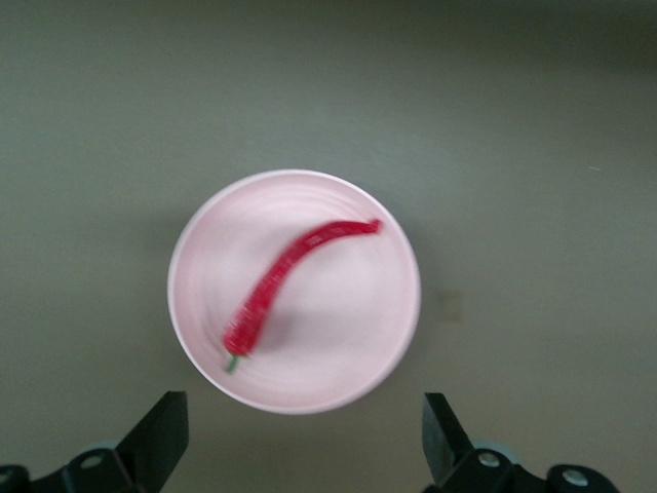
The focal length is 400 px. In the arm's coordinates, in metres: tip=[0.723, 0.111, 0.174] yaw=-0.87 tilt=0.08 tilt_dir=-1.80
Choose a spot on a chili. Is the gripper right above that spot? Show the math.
Chili: at (275, 273)
Where the gripper would land: (309, 293)
Error right in the picture ≈ -0.027 m
Error up in the picture ≈ 0.019 m
Picture right, in the arm's axes = (cos(yaw), sin(yaw)) = (cos(-0.87), sin(-0.87)) = (0.645, -0.764)
Picture up, in the arm's axes = (-sin(yaw), cos(yaw)) = (0.764, 0.645)
Move = error right * picture right + error up * picture up = -0.027 * (0.645, -0.764) + 0.019 * (0.764, 0.645) = (-0.003, 0.033) m
Goal = tip + move = (0.723, 0.111) + (-0.003, 0.033) = (0.720, 0.144) m
Length of the move = sqrt((-0.003)^2 + 0.033^2) = 0.033 m
Lined up (within 0.02 m)? 0.033 >= 0.02, so no
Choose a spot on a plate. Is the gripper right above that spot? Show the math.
Plate: at (380, 339)
Where the gripper would land: (309, 293)
Error right in the picture ≈ 0.060 m
Error up in the picture ≈ -0.041 m
Picture right, in the arm's axes = (cos(yaw), sin(yaw)) = (cos(-0.87), sin(-0.87)) = (0.645, -0.764)
Picture up, in the arm's axes = (-sin(yaw), cos(yaw)) = (0.764, 0.645)
Move = error right * picture right + error up * picture up = 0.060 * (0.645, -0.764) + (-0.041) * (0.764, 0.645) = (0.007, -0.072) m
Goal = tip + move = (0.723, 0.111) + (0.007, -0.072) = (0.730, 0.039) m
Length of the move = sqrt(0.007^2 + (-0.072)^2) = 0.072 m
Lined up (within 0.02 m)? 0.072 >= 0.02, so no
